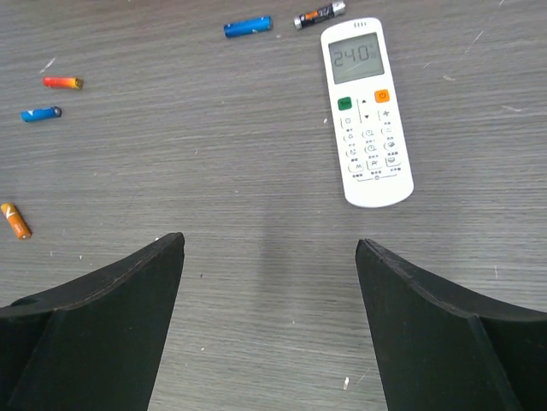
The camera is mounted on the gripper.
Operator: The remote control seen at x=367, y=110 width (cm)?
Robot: 4.5 cm wide.
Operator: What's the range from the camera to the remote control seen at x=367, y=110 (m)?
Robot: I'd estimate 0.235 m.
